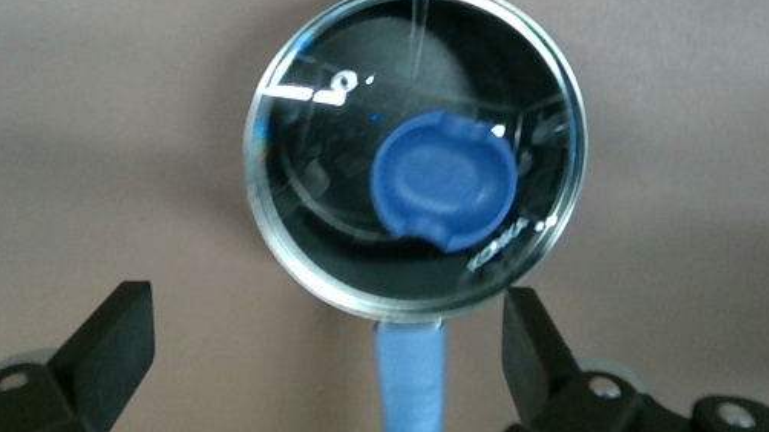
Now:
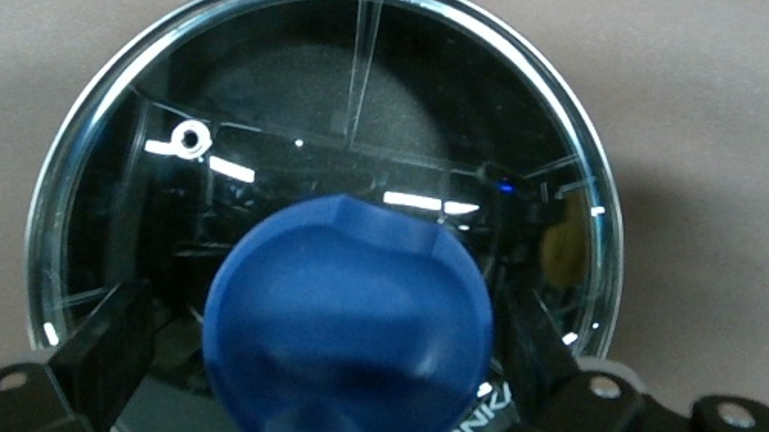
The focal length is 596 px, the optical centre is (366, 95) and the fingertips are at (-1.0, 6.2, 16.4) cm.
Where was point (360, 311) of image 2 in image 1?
[448, 171]
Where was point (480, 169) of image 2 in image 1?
[500, 103]
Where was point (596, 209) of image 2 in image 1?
[572, 125]
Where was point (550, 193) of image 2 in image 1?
[544, 120]
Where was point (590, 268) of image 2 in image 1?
[567, 160]
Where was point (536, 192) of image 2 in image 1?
[535, 119]
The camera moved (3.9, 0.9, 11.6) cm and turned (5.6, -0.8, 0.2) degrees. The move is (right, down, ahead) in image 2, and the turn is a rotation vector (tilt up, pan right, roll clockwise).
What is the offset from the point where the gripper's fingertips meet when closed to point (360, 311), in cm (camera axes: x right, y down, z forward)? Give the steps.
In image 1: (448, 171)
Lens distortion: small
Corrected for the turn = (448, 171) rotated by (-5.6, 0.8, -0.2) degrees = (458, 231)
Shift in x = 458 - 360 = 98 px
Pixels from centre = 458 - 366 = 92 px
Depth = (focal length * move right - pixels from centre * move ahead) / shift = (596 * 3.9 - 92 * 11.6) / 98 = (2324.4 - 1067.2) / 98 = 1257.2 / 98 = 12.8 cm
Right of the camera = (x - centre x) * depth / focal length = (360 - 366) * 12.8 / 596 = -0.1 cm
Down from the camera = (y - centre y) * depth / focal length = (311 - 95) * 12.8 / 596 = 4.6 cm
Offset = (right, down, depth) - fingertips = (-0.1, 4.6, 12.8) - (-1.0, 6.2, 16.4) = (0.9, -1.6, -3.6) cm
Between the fingers? no
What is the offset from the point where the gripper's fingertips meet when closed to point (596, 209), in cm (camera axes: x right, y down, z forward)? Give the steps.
In image 1: (572, 125)
Lens distortion: small
Corrected for the turn = (572, 125) rotated by (-5.6, 0.8, -0.2) degrees = (584, 183)
Shift in y = 183 - 209 = -26 px
Pixels from centre = 183 - 95 = 88 px
Depth = (focal length * move down - pixels from centre * move ahead) / shift = (596 * 0.9 - 88 * 11.6) / (-26) = (536.4 - 1020.8) / (-26) = -484.4 / (-26) = 18.6 cm
Right of the camera = (x - centre x) * depth / focal length = (596 - 366) * 18.6 / 596 = 7.2 cm
Down from the camera = (y - centre y) * depth / focal length = (209 - 95) * 18.6 / 596 = 3.6 cm
Offset = (right, down, depth) - fingertips = (7.2, 3.6, 18.6) - (-1.0, 6.2, 16.4) = (8.2, -2.6, 2.2) cm
Between the fingers? no
